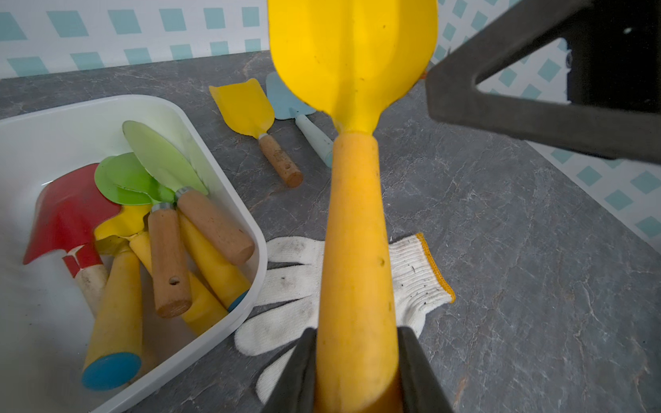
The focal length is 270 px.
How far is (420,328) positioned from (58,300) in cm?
29.8

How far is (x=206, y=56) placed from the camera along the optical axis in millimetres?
445

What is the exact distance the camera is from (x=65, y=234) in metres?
0.23

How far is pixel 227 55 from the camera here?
46.1 centimetres

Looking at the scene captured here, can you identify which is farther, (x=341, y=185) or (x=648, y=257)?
(x=648, y=257)

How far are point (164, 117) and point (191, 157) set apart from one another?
49 millimetres

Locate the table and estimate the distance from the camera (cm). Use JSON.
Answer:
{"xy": [528, 251], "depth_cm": 33.4}

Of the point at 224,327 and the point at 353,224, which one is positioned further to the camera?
the point at 224,327

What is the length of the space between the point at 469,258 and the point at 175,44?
53.4 cm

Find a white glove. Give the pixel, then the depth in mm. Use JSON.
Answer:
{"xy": [415, 272], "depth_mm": 282}

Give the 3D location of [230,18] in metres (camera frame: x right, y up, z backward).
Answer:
(-0.168, 0.300, -0.459)

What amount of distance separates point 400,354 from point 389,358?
0.62 inches

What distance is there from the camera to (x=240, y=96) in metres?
0.38

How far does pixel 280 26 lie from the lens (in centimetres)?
10.7

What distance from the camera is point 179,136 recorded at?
297mm

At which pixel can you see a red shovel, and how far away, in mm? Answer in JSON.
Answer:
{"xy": [67, 210], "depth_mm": 244}

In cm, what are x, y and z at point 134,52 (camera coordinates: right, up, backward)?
(-29.6, 22.2, -42.9)

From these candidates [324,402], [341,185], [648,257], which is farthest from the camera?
[648,257]

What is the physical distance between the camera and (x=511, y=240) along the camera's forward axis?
1.116 feet

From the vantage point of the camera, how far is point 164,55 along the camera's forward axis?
1.476 feet
